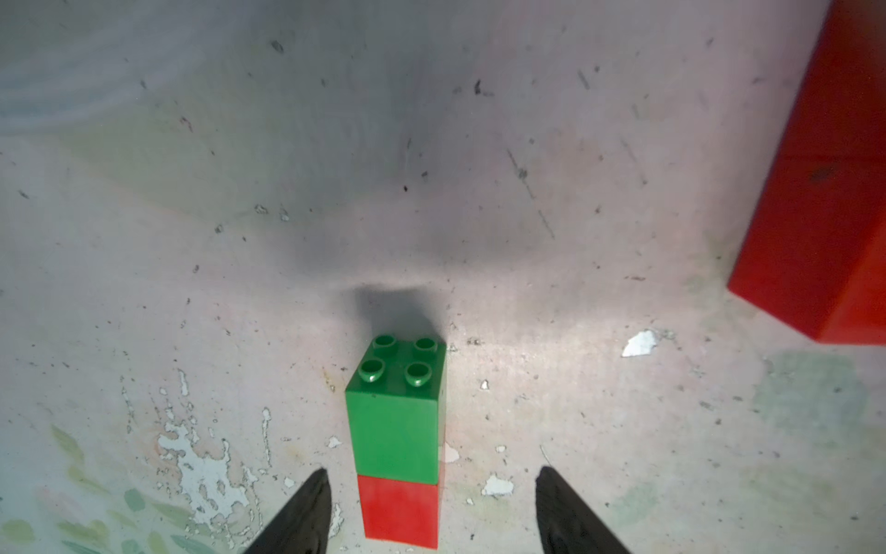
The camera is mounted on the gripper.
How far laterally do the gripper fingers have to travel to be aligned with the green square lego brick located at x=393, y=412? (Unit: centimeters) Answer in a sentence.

Taken left-right from the claw, the green square lego brick located at x=393, y=412 is located 1.3 cm to the left.

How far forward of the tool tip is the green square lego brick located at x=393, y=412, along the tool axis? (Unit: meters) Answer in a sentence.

Ignoring sideways offset, the green square lego brick located at x=393, y=412 is ahead of the fingertips along the tool axis by 0.011 m.

